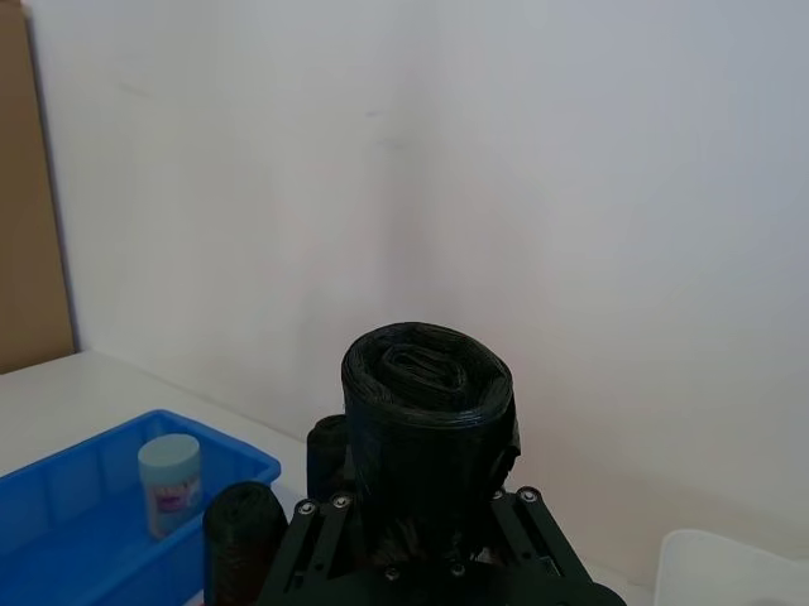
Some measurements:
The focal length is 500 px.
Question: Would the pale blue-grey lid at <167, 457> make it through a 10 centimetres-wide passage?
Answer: Yep.

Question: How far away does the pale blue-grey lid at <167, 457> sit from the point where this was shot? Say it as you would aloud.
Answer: Forty-one centimetres.

